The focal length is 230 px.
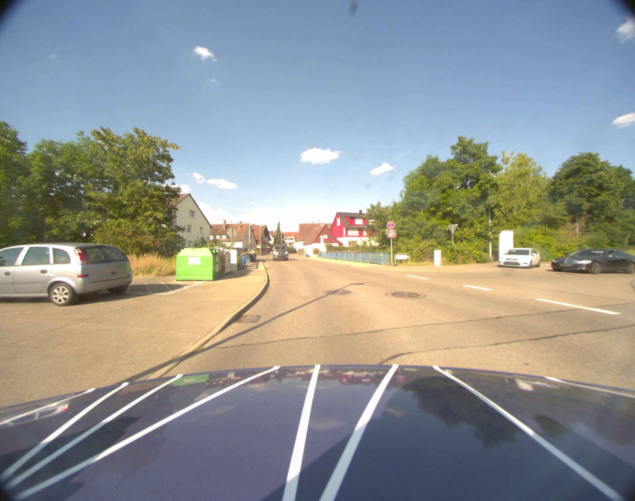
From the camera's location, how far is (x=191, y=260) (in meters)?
9.93

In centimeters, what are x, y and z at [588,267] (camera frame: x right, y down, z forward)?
(1552, 98, 1315)

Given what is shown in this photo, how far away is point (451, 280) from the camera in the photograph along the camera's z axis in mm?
10936

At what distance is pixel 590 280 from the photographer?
11.3m

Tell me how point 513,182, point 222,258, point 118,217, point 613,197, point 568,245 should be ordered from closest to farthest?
1. point 222,258
2. point 118,217
3. point 568,245
4. point 513,182
5. point 613,197

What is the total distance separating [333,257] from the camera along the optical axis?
100 feet

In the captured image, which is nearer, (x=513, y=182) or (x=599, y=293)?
(x=599, y=293)

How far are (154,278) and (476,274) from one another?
18.1m

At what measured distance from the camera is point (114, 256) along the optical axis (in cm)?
689

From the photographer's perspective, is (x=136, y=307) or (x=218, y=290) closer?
(x=136, y=307)

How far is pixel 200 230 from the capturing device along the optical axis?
42.3m

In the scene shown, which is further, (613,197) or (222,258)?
(613,197)

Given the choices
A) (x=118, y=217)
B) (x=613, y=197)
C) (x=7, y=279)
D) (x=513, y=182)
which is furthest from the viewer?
(x=613, y=197)

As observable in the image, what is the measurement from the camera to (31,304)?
5.84m

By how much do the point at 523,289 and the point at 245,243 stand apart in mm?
64031

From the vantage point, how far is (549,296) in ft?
23.1

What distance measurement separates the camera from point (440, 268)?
16456 millimetres

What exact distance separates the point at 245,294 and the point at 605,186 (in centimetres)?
6422

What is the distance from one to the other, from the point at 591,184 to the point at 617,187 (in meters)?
3.04

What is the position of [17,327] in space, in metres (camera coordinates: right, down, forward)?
(-6.19, 1.58, 4.74)

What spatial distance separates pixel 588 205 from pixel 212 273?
64.5 metres

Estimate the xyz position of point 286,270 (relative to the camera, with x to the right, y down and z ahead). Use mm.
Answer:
(-2256, 1454, 16810)

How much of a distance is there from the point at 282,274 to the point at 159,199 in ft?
47.9
